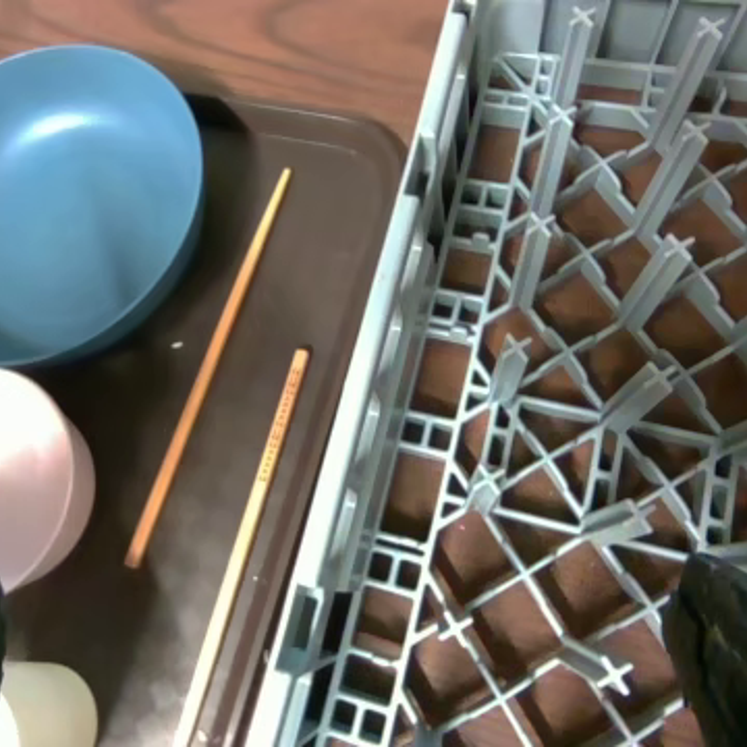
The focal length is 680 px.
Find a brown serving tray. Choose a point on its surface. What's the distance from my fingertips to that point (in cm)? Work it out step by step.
Where the fingertips would meet: at (324, 617), depth ≈ 9.5 cm
Brown serving tray: at (108, 619), depth ≈ 34.1 cm
Forward = object depth - fingertip depth = 34.1 - 9.5 = 24.6 cm
Right of the fingertips ≈ -11.0 cm
Down from the fingertips ≈ 9.2 cm
Straight-line distance = √(forward² + right² + down²) = √(24.6² + (-11.0)² + 9.2²) = 28.5 cm
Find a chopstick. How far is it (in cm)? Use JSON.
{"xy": [150, 517], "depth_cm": 35.0}
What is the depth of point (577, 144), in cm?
37.4
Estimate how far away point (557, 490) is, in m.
0.317
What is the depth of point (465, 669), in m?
0.306
